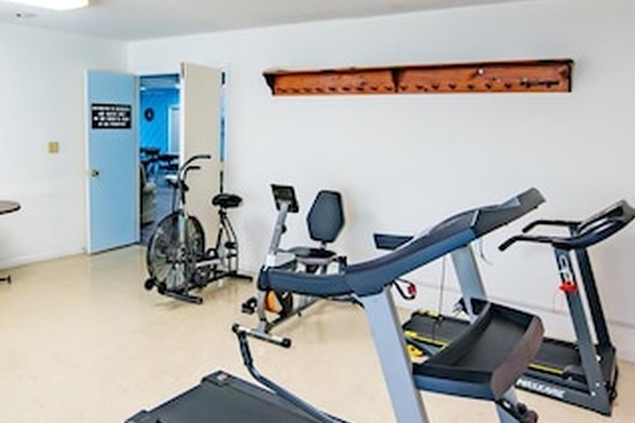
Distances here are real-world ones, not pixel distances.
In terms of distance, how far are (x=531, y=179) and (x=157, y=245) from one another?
296 cm

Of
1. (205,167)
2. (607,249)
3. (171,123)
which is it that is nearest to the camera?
(607,249)

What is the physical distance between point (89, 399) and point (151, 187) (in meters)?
4.93

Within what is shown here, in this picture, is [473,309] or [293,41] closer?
[473,309]

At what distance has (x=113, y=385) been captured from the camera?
123 inches

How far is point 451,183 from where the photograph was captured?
4.45m

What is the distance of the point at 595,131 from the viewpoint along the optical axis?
3.98m

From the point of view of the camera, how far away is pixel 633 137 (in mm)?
3889

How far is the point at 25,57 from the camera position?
511 cm

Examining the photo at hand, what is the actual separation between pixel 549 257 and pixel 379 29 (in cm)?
221

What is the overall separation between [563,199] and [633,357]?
1.15 metres

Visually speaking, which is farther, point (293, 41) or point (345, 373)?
point (293, 41)

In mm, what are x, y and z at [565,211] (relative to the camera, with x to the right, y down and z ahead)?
(1672, 2, 4112)

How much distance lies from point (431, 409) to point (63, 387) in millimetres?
2124

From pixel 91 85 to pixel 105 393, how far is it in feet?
12.5

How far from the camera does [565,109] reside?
4.04 m

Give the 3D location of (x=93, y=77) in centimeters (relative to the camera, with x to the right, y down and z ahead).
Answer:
(-247, -146, 567)

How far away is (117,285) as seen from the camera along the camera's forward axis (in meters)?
4.98

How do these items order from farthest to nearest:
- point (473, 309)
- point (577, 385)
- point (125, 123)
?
point (125, 123), point (577, 385), point (473, 309)

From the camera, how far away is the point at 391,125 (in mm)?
4652

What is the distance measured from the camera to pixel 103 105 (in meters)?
5.81

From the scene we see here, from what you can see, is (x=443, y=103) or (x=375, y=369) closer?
(x=375, y=369)

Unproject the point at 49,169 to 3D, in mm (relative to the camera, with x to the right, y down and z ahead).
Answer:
(-2892, -451, 5499)
